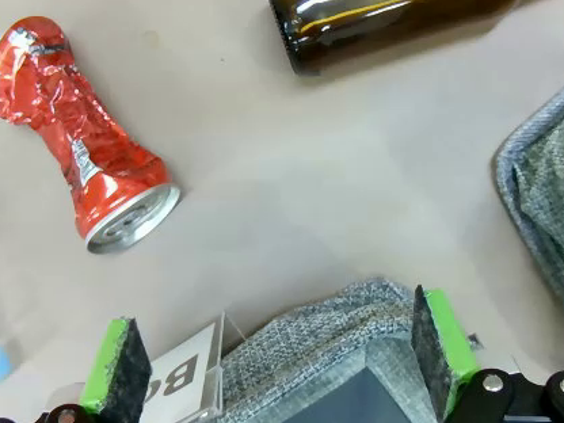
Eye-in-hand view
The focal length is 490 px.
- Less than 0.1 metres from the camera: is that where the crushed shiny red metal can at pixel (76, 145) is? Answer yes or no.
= no
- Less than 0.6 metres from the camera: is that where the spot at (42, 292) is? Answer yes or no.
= yes
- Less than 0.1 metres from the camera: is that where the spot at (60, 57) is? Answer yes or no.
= no
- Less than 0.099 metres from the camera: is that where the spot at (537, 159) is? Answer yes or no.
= no
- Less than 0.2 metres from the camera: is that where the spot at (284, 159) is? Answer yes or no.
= no
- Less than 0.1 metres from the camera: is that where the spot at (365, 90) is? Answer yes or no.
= no
